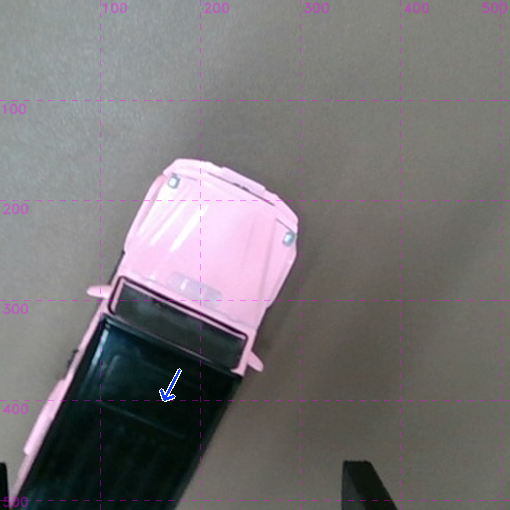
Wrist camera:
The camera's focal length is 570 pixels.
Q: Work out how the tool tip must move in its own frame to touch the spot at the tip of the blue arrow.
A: The spot at the tip of the blue arrow is 0.3 cm to the left, 2.3 cm up and 0.5 cm back.
